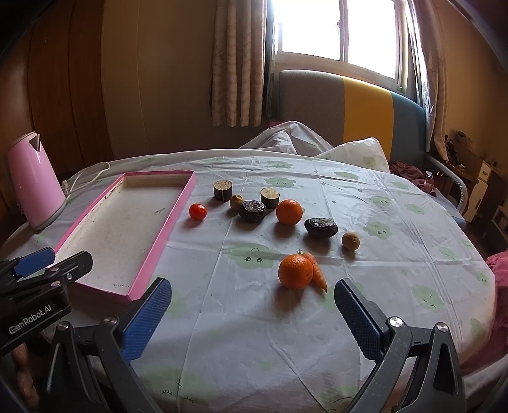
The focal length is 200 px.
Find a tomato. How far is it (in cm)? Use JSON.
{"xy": [198, 211], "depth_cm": 30.0}
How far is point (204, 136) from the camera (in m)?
1.30
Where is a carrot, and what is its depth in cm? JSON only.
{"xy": [318, 277], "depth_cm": 21.1}
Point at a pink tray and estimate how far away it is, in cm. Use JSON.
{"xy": [126, 227], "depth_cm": 28.2}
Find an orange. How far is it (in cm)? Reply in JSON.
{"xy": [295, 268], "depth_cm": 19.6}
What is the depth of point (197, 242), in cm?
27.0
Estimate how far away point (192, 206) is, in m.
0.30
